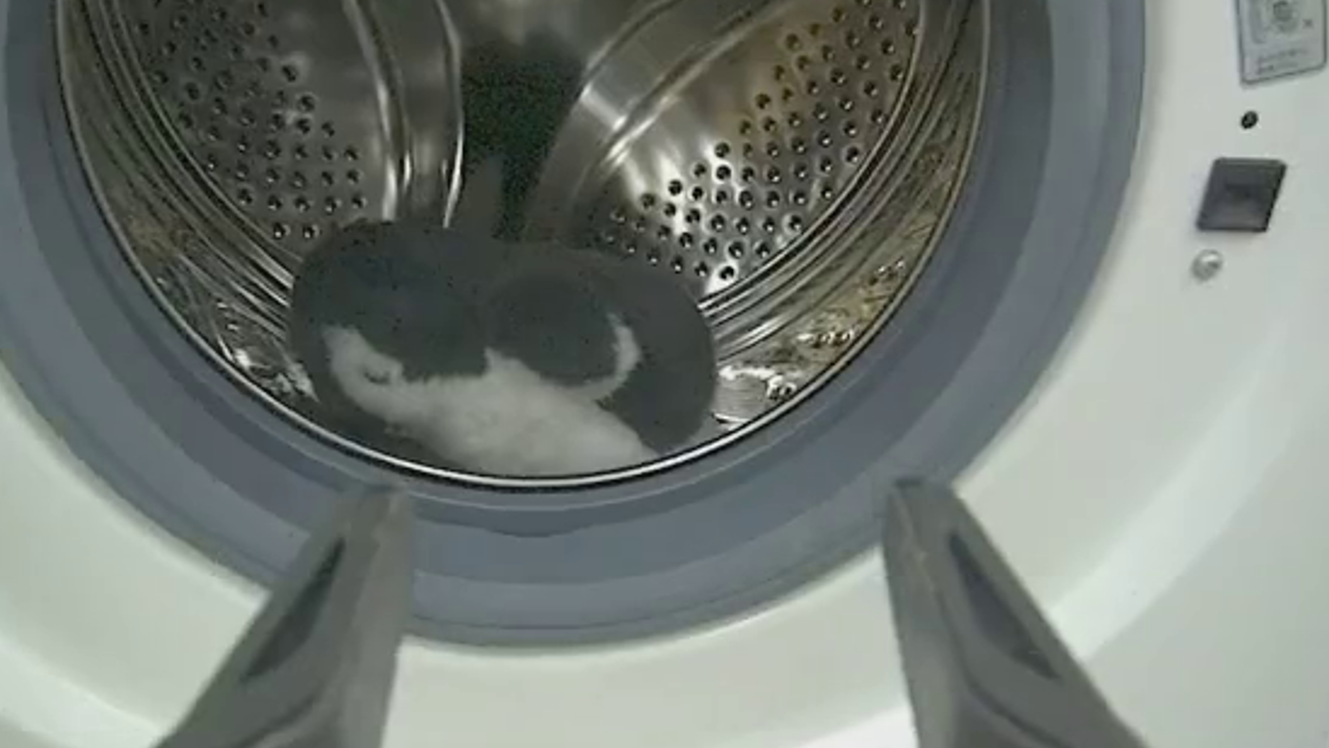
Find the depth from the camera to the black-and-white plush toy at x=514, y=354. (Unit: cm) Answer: ~46.9 cm
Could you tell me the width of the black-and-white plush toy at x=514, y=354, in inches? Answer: ~3.6 in
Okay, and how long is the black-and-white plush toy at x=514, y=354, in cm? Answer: ~16.6 cm
